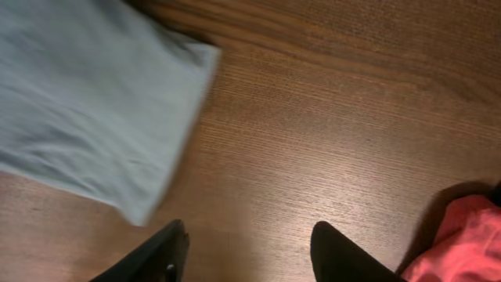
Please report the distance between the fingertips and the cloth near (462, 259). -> 268 mm.
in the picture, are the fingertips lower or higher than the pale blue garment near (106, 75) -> Lower.
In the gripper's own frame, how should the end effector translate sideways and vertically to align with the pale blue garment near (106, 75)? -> 121 mm left, 32 mm up.
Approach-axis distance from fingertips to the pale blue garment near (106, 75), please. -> 145 mm.
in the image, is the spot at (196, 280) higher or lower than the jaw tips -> Lower.
